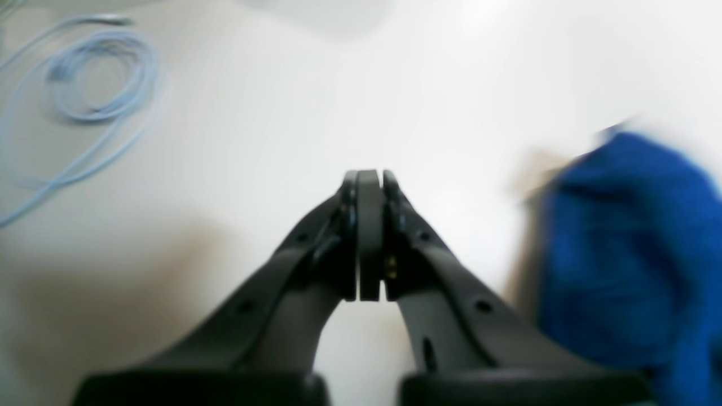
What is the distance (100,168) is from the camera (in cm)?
26.2

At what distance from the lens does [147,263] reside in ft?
0.79

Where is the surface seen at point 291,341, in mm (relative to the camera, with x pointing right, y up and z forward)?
(-17, -31, 70)

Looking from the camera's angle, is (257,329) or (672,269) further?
(672,269)

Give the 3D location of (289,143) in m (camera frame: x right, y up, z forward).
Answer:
(-0.066, 0.054, 0.262)

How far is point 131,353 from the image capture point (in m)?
0.22

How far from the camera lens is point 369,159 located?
0.26 metres

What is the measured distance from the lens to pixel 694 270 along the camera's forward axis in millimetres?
185

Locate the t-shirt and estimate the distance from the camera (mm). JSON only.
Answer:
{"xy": [621, 242], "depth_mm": 206}

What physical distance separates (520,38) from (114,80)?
0.38 metres

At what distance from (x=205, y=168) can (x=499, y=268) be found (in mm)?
249

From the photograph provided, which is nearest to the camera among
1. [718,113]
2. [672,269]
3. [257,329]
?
[257,329]

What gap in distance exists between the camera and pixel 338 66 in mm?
279

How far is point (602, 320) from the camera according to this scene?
19.5 cm

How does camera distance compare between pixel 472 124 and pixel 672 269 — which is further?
pixel 472 124

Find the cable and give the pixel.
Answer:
(96, 79)

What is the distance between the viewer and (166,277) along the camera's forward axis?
236mm

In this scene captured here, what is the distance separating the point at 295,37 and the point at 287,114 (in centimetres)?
8.1

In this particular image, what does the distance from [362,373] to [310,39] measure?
0.29 meters
